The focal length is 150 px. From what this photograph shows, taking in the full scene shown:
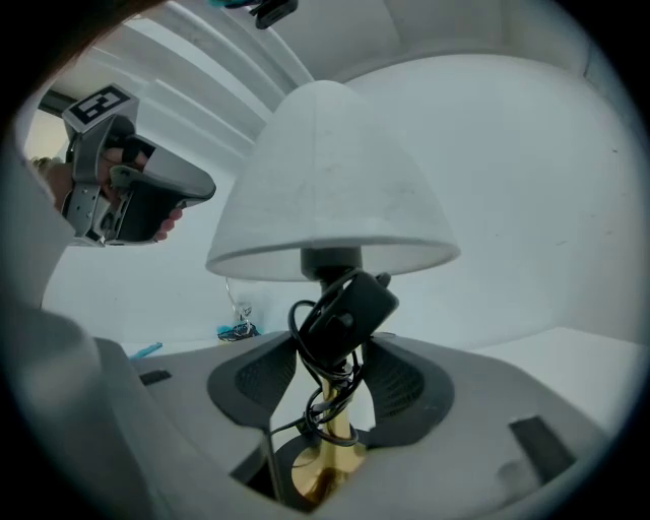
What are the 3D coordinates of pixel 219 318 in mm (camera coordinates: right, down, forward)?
(-473, 269, 579)

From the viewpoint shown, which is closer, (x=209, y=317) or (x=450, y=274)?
(x=450, y=274)

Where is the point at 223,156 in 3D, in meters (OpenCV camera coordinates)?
(-0.577, -0.575, 0.680)

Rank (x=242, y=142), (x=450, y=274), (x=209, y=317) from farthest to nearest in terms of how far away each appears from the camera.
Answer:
(x=242, y=142) > (x=209, y=317) > (x=450, y=274)

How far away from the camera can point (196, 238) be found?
0.55 meters

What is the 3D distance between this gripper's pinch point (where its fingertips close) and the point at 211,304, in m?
0.68

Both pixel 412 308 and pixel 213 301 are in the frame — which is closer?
pixel 412 308

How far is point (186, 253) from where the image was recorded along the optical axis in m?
0.50

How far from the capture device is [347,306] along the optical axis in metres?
0.09

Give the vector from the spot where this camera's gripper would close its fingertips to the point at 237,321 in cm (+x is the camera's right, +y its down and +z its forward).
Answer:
(-40.4, 24.0, 51.8)

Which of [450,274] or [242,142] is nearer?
[450,274]

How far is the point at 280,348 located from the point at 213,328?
696 mm

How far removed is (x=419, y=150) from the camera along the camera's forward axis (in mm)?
466

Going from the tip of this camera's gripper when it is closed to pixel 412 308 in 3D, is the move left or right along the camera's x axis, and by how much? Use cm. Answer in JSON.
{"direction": "right", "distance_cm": 26.8}

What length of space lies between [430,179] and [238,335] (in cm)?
90.6

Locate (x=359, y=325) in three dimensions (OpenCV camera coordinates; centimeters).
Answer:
(2.0, 4.1, 8.8)

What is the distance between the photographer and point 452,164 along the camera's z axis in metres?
0.40

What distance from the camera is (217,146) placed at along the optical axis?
0.65 meters

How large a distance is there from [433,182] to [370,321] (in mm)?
569

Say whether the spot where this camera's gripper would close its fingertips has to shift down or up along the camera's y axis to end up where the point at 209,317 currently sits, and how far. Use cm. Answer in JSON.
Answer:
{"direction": "down", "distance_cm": 20.1}

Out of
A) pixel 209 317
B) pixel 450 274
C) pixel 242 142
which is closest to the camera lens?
pixel 450 274

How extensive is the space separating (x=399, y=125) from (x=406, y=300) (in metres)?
0.75

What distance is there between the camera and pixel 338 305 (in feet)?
0.29

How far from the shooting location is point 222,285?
621 mm

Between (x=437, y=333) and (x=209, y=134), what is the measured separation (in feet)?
4.49

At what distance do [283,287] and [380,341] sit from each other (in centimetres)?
66.7

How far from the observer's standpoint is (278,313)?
2.268 ft
